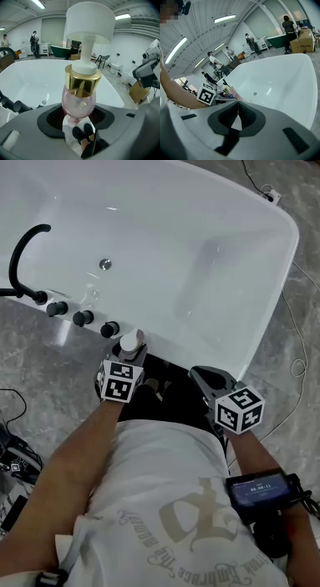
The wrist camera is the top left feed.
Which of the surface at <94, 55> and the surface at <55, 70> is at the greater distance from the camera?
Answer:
the surface at <94, 55>
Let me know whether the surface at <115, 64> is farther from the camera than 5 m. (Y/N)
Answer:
N
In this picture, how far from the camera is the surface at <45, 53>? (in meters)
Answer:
2.19 m
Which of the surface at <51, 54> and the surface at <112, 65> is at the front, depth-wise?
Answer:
the surface at <112, 65>
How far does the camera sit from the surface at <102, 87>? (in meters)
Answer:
0.44 m
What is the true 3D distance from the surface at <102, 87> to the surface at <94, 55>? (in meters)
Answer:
2.53 m
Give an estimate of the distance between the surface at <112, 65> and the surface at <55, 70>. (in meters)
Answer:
2.63 m
